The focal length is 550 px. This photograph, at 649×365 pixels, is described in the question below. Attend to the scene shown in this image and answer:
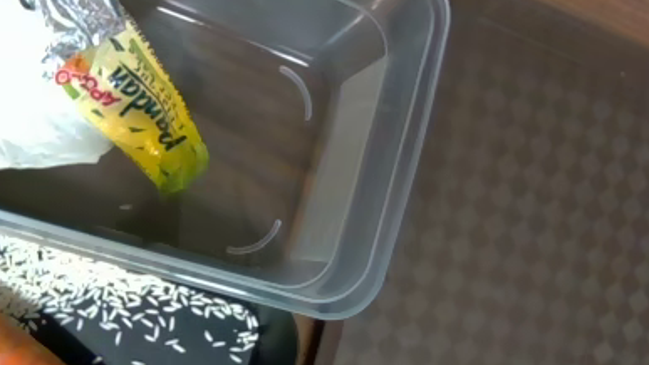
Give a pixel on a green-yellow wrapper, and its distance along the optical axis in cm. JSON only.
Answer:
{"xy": [129, 92], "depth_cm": 23.0}

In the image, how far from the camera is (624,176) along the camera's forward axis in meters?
0.349

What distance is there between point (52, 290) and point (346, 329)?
145mm

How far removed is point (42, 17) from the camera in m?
0.226

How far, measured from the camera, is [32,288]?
23.4 cm

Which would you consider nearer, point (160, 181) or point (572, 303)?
point (160, 181)

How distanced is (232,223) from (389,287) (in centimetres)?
9.0

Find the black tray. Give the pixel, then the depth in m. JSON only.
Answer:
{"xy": [262, 364], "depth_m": 0.265}

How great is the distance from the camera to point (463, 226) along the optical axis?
31.0cm

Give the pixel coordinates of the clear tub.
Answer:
(379,211)

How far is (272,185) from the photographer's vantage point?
279mm

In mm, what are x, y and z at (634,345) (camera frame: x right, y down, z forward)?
(184, 98, 337)

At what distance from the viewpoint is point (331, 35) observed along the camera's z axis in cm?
26.1

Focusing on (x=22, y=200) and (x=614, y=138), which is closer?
(x=22, y=200)

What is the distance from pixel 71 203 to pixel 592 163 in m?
0.294

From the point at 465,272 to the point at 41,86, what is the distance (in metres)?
0.234

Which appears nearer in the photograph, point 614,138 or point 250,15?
point 250,15

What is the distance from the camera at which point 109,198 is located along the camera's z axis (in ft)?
0.823

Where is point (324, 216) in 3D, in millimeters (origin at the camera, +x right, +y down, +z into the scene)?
(-1, 15, 237)

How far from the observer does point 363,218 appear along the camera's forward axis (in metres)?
0.201
